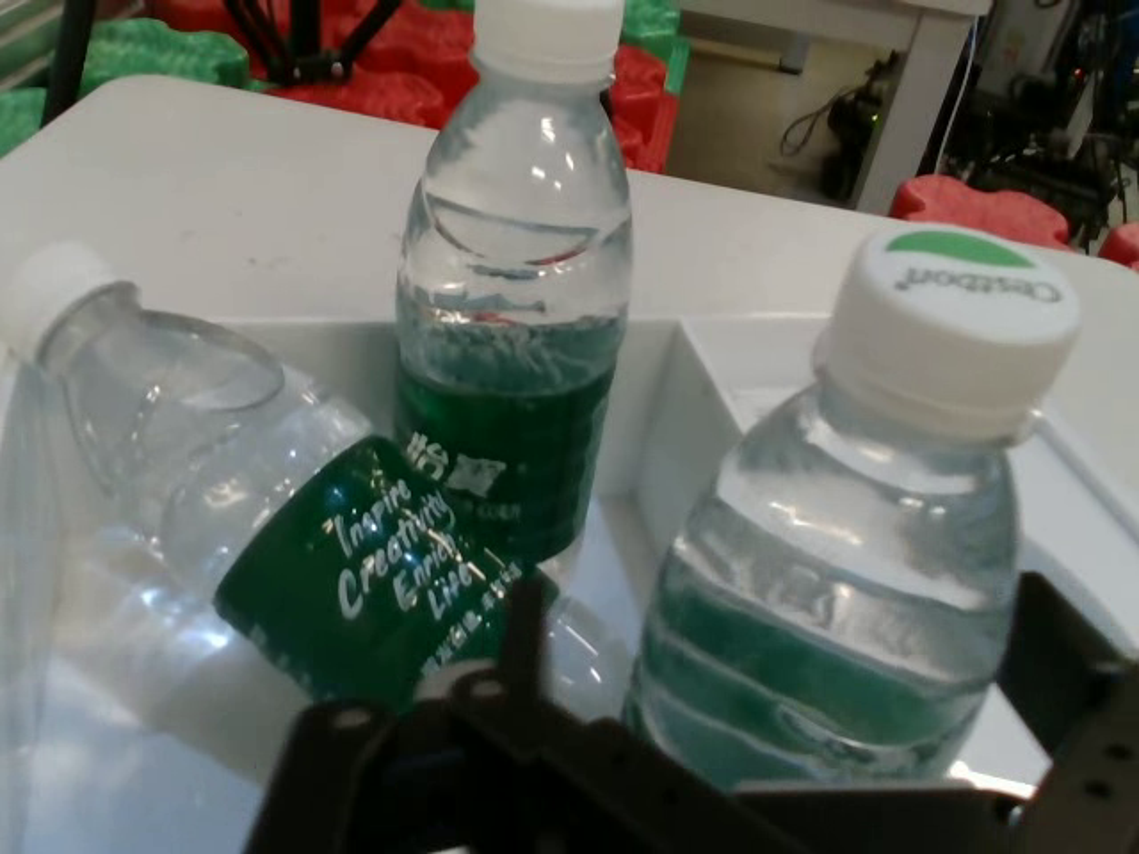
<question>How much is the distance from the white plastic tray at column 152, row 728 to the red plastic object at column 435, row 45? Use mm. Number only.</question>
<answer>682</answer>
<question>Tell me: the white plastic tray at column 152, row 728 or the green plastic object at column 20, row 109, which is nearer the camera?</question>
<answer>white plastic tray</answer>
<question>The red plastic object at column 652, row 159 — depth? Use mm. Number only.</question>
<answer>835</answer>
